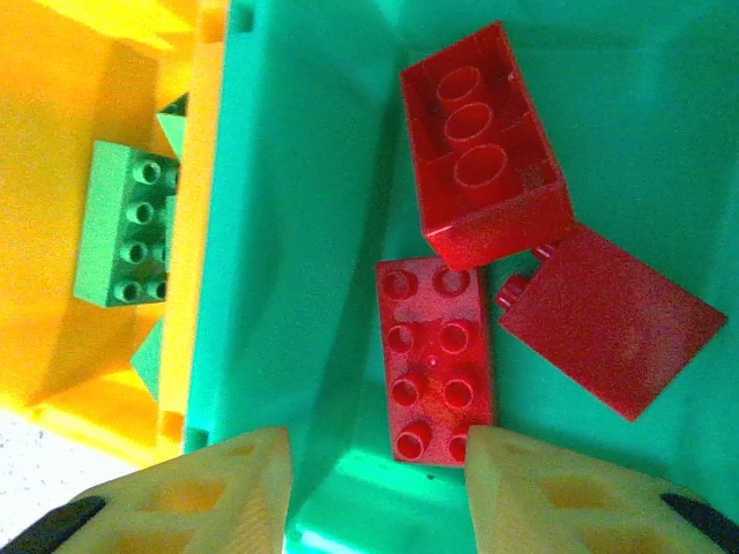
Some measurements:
**Question:** How far from the camera would you say the spot at pixel column 30, row 162 is?
**Answer:** 162 mm

**Question:** Which is at a greater distance from the camera, the spot at pixel column 507, row 502 or the spot at pixel column 524, row 118?
**Answer:** the spot at pixel column 524, row 118

**Question:** need distance the spot at pixel column 231, row 381 to the spot at pixel column 432, row 189
**Answer:** 63 mm

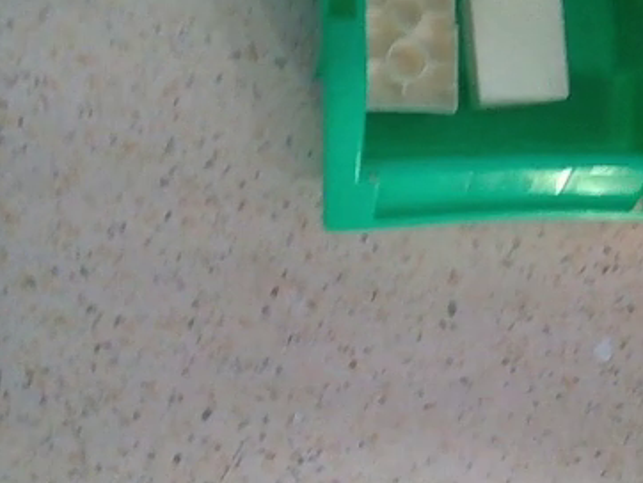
**Question:** How far from the camera would you say the spot at pixel column 249, row 166 is?
**Answer:** 243 mm

**Question:** Which is at a greater distance from the camera, the spot at pixel column 500, row 464 or the spot at pixel column 340, row 114?
**Answer:** the spot at pixel column 500, row 464

**Question:** need distance the spot at pixel column 304, row 347 to the spot at pixel column 86, row 361
**Answer:** 74 mm

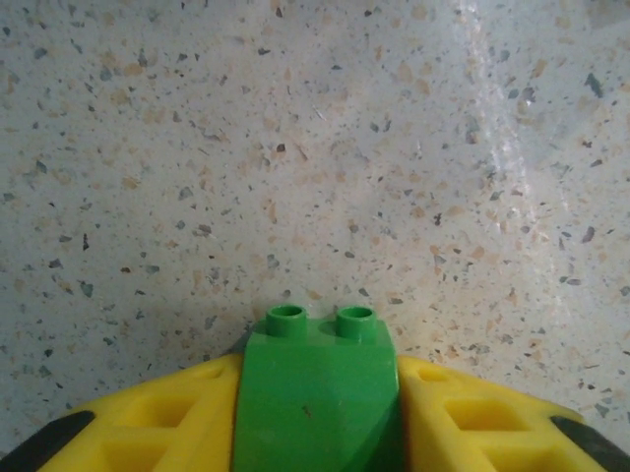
**Question:** How far from the camera would you say the spot at pixel column 387, row 315 is?
**Answer:** 95 mm

**Question:** need distance the spot at pixel column 31, row 181 to the spot at pixel column 396, row 414
**Answer:** 100 mm

